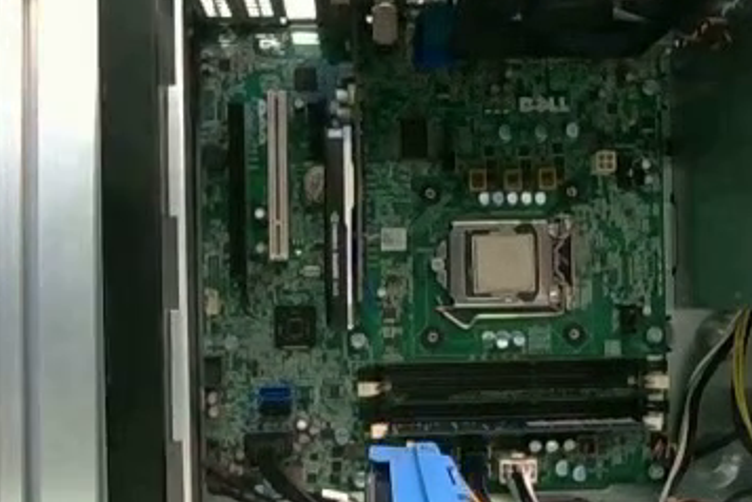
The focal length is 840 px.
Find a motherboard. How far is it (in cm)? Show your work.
Pixel: (434, 241)
Opposite edges: (203, 260), (664, 260)
Size in the image = 664 - 203 = 461 px
Real size: about 24.3 cm
Depth = focal length * real size / size in the image = 840 * 24.3 / 461 = 44.3 cm
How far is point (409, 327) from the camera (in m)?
0.436
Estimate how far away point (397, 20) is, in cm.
41.7
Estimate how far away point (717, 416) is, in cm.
45.1
